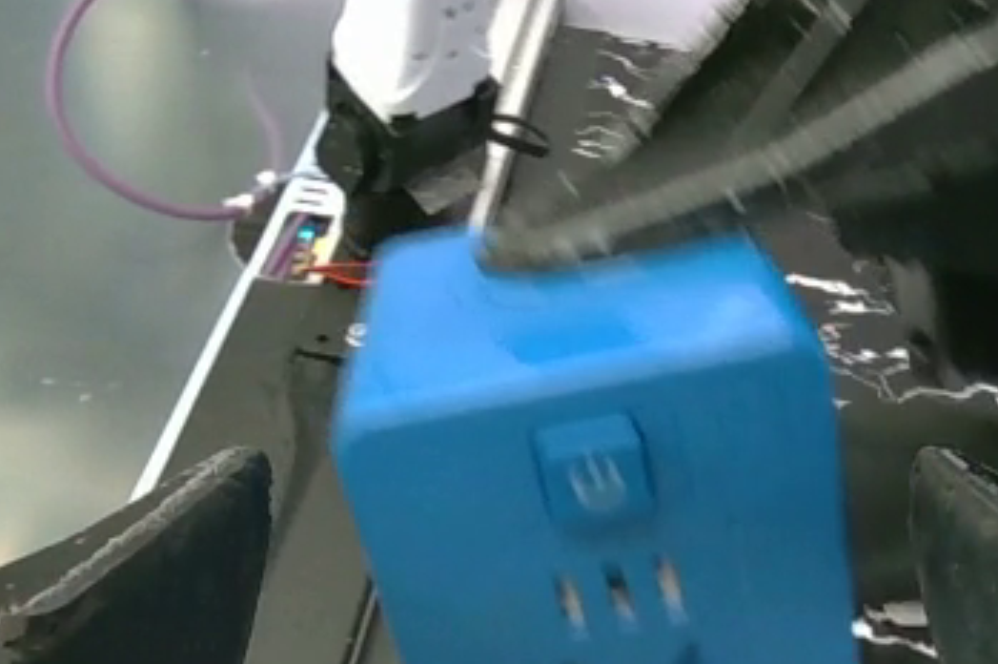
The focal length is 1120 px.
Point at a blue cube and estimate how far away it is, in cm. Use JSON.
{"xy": [593, 462], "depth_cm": 12.9}
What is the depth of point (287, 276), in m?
0.662
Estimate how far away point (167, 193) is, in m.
0.700
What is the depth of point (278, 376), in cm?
61.4
